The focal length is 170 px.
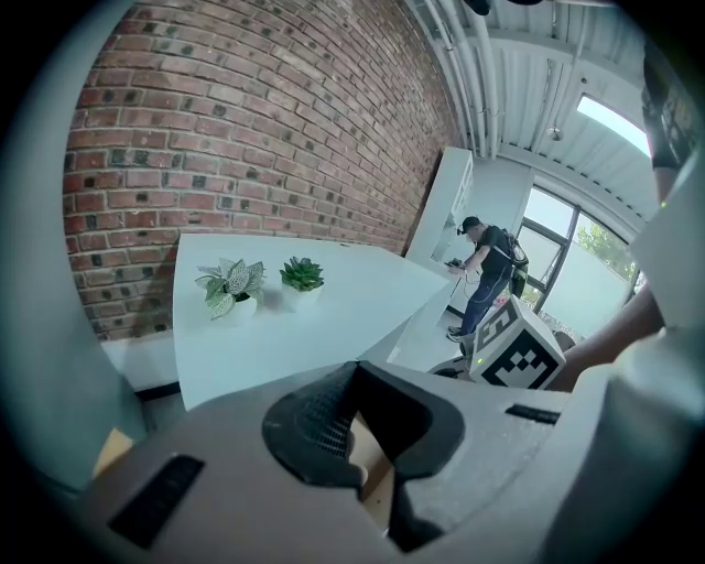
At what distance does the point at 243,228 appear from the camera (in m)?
0.555

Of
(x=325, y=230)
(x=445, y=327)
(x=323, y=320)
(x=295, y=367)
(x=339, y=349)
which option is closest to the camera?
(x=295, y=367)

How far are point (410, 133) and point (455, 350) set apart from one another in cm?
210.2

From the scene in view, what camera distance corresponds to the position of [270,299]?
27.8 centimetres

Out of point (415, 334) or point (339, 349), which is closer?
point (339, 349)

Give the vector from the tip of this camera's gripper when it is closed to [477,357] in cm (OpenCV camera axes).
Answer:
(10.1, 1.5, 1.0)

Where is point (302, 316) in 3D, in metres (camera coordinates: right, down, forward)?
(-0.087, 0.061, 0.266)

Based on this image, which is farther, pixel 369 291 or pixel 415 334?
pixel 415 334

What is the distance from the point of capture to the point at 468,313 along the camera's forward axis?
168.6 centimetres

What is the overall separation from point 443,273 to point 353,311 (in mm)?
1516

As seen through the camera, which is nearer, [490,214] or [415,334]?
[415,334]

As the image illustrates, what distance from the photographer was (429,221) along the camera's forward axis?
60.26 inches

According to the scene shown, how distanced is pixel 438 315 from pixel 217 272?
1866 mm

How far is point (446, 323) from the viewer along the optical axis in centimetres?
220.9

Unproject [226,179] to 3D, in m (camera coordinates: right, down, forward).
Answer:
(-0.429, -0.340, 0.425)

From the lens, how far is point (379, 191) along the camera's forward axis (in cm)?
103.4

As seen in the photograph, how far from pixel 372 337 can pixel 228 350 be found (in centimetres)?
21.6

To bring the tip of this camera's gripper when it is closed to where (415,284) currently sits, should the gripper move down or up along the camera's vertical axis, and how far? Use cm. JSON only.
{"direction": "up", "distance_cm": 3.4}

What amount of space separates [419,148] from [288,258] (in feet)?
4.635

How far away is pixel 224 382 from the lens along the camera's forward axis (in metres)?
0.125

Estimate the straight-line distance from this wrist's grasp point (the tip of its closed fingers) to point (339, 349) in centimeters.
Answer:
13.1

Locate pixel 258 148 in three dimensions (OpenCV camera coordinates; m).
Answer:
(-0.338, -0.464, 0.444)

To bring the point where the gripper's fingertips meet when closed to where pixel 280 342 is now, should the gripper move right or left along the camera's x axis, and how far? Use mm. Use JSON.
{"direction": "left", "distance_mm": 106}

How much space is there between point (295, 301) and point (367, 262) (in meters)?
0.522

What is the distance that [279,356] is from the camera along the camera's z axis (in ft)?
0.599

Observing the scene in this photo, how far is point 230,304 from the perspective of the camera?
0.162 metres

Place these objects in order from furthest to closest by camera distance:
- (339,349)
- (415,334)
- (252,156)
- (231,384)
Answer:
(415,334), (252,156), (339,349), (231,384)
